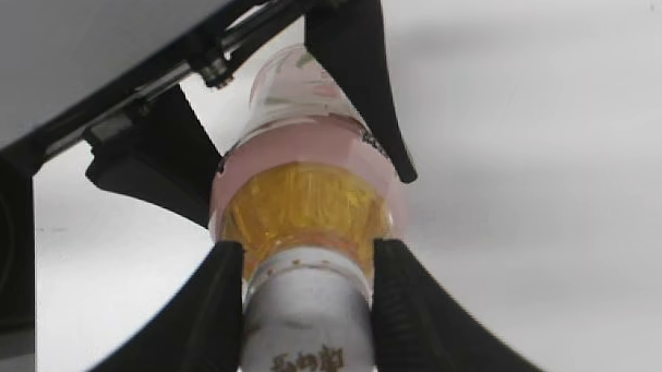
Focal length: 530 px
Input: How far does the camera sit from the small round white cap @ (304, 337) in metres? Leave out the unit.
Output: 0.101
